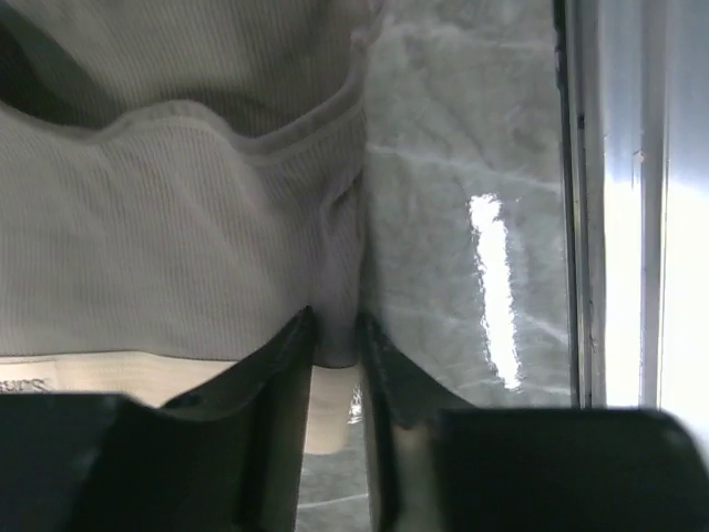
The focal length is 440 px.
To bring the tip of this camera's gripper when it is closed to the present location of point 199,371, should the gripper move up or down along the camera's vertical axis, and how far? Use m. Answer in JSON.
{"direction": "down", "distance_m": 0.020}

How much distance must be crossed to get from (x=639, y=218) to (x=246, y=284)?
130 millimetres

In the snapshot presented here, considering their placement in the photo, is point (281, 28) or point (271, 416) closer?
point (271, 416)

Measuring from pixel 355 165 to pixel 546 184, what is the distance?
6.0 centimetres

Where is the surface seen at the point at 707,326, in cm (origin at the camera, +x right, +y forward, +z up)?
(12.1, 14.6, -2.0)

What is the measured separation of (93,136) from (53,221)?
0.034 m

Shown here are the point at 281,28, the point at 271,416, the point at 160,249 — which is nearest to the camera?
the point at 271,416

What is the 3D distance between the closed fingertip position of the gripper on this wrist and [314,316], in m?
0.009

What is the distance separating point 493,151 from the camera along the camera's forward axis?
133 millimetres

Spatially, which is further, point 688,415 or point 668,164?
point 688,415

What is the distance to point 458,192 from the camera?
0.450 feet

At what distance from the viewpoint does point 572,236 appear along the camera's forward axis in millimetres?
139

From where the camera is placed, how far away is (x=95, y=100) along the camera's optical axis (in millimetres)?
134

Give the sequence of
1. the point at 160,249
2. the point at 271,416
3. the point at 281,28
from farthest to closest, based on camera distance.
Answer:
the point at 160,249 → the point at 281,28 → the point at 271,416

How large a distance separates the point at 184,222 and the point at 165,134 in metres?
0.028

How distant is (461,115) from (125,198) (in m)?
0.110

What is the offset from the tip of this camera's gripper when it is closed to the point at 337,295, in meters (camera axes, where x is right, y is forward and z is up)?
(0.001, -0.003, 0.009)

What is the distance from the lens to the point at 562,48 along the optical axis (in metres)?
0.123

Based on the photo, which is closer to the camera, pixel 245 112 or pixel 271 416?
pixel 271 416

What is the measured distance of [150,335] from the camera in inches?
6.12

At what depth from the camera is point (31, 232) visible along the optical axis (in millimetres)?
147

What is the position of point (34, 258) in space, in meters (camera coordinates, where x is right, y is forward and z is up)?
(-0.111, 0.150, 0.003)

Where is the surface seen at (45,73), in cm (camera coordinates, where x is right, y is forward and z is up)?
(-9.5, 13.2, 6.0)

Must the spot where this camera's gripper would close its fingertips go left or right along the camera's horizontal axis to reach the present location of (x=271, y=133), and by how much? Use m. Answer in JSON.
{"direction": "left", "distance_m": 0.019}

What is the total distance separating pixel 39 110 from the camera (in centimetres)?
13.6

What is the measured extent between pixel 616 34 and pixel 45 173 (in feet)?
0.587

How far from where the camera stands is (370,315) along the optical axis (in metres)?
0.139
